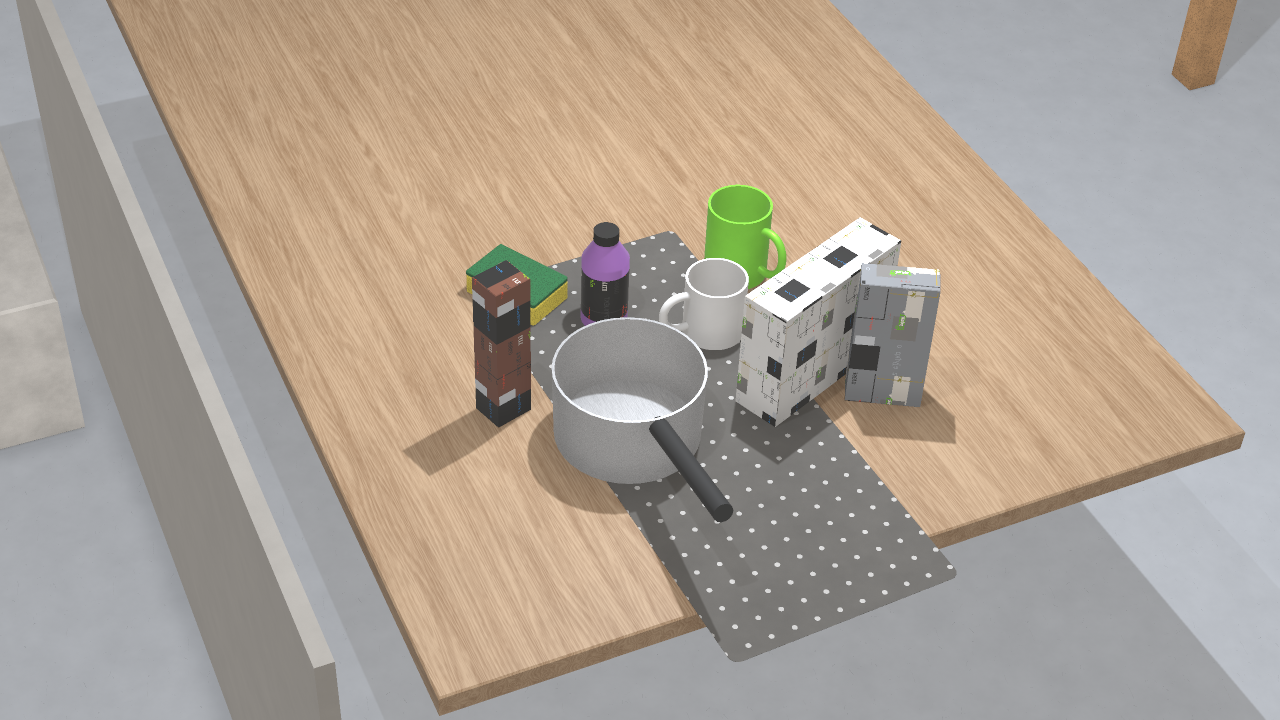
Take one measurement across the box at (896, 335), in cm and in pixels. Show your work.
Real size ~ 8.9 cm
Edges: (852, 329), (931, 340)
Size in the image = sqrt((931 - 852)**2 + (340 - 329)**2) = 80 px
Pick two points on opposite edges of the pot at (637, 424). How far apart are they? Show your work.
Real size ~ 16.4 cm
Edges: (555, 440), (702, 413)
Size in the image = sqrt((702 - 555)**2 + (440 - 413)**2) = 149 px
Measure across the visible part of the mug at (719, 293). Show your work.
Real size ~ 10.3 cm
Edges: (691, 338), (738, 265)
Size in the image = sqrt((738 - 691)**2 + (338 - 265)**2) = 87 px
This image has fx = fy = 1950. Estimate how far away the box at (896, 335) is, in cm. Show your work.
Depth = focal length * real size / size in the image = 1950 * 8.9 / 80 = 216.9 cm
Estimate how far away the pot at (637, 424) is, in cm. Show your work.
Depth = focal length * real size / size in the image = 1950 * 16.4 / 149 = 214.6 cm
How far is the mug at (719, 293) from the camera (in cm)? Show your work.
Depth = focal length * real size / size in the image = 1950 * 10.3 / 87 = 230.9 cm
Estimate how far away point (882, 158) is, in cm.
258.5
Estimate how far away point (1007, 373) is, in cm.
227.7
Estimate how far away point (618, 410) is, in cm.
220.2
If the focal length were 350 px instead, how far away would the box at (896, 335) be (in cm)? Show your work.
Depth = focal length * real size / size in the image = 350 * 8.9 / 80 = 38.9 cm
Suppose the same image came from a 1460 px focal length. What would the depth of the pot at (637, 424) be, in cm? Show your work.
Depth = focal length * real size / size in the image = 1460 * 16.4 / 149 = 160.7 cm
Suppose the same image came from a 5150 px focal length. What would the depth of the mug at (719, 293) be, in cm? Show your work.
Depth = focal length * real size / size in the image = 5150 * 10.3 / 87 = 609.7 cm
